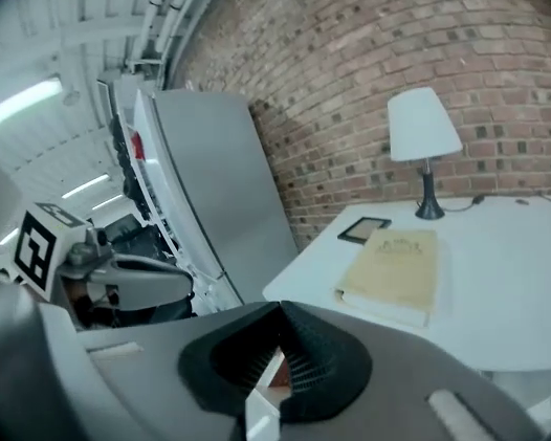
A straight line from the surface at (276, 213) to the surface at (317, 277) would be 0.587 meters long.
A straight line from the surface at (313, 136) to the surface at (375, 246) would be 0.605 meters long.
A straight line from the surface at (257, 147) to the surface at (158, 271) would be 0.823 meters long.
